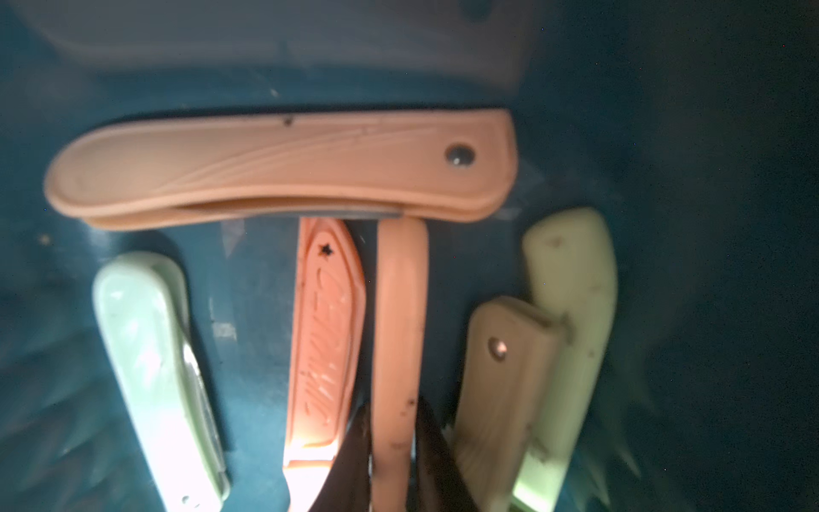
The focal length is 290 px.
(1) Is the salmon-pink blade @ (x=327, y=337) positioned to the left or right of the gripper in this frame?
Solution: Left
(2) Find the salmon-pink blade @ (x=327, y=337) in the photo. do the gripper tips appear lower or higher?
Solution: Lower
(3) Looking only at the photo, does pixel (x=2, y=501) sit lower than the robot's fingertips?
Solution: Yes
